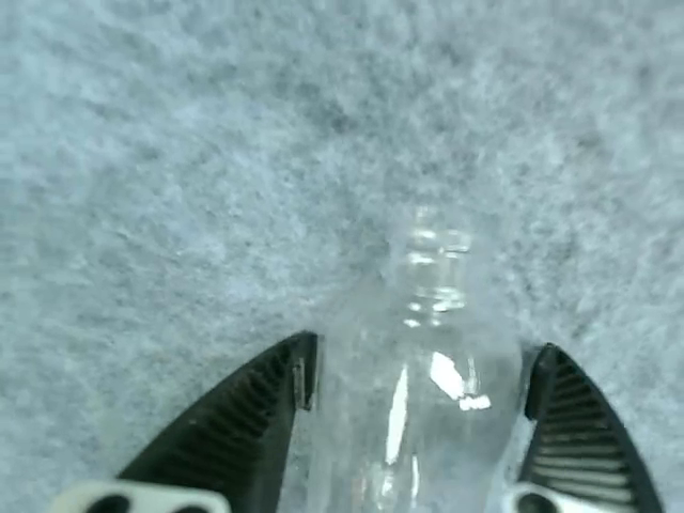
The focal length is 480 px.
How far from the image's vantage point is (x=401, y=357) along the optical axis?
0.362 feet

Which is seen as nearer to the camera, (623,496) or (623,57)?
(623,496)

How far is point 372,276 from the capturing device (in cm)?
11.1

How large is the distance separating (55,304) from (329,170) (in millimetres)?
73

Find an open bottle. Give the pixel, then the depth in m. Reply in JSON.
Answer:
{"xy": [412, 373], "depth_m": 0.111}

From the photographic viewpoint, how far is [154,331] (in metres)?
0.118

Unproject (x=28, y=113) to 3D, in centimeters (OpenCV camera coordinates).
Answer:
(-6.8, -3.0, 10.1)

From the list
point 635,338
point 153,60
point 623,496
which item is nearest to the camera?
point 623,496

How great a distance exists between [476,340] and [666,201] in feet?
0.176

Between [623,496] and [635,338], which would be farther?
[635,338]

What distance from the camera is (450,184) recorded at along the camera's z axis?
0.353 feet

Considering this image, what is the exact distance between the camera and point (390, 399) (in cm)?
11.3

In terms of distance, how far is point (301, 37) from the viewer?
97 mm

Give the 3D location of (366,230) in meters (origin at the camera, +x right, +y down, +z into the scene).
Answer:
(0.003, -0.006, 0.111)

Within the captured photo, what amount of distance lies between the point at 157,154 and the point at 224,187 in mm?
15

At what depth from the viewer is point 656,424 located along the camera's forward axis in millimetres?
130

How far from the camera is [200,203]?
0.353 feet

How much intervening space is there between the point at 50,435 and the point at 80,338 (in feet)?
0.104
